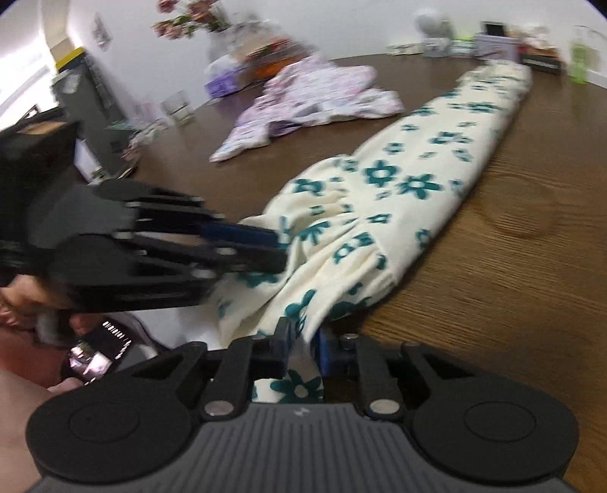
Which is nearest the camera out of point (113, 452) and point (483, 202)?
point (113, 452)
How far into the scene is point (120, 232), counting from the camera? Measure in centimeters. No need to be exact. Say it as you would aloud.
fifteen centimetres
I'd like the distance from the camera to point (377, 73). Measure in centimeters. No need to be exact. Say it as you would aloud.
fifty centimetres
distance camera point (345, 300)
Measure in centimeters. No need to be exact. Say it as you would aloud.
fifteen centimetres
